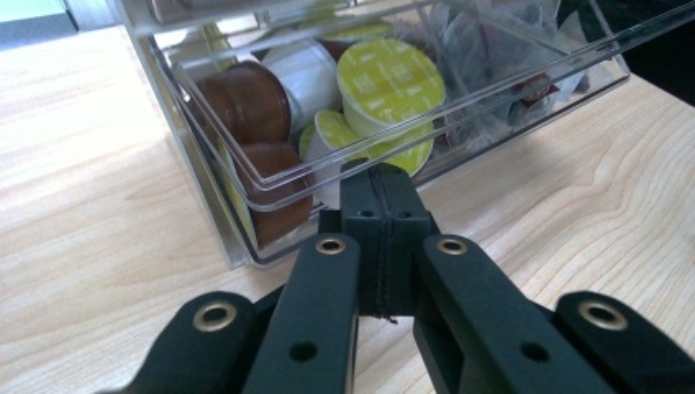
Operator: Please report the distance between the lens and the spot at (587, 123).
(a) 5.8 in (b) 27.2 in (c) 12.6 in (d) 2.7 in
Robot: (c) 12.6 in
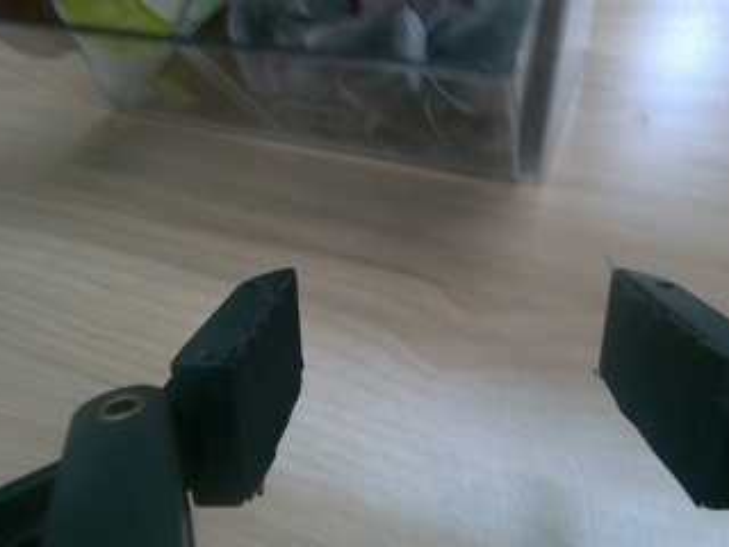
Operator: Please report the distance between the lens and the spot at (689, 231).
(a) 3.4 in (b) 7.4 in (c) 16.1 in
Robot: (b) 7.4 in
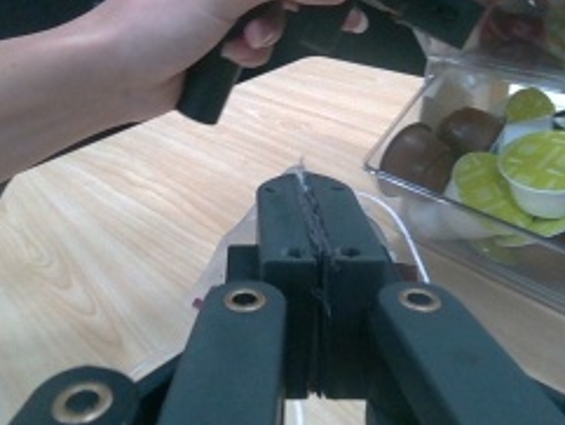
Operator: Please report the distance between the lens and the spot at (303, 261).
(a) 3.1 in (b) 0.7 in (c) 1.5 in
Robot: (a) 3.1 in
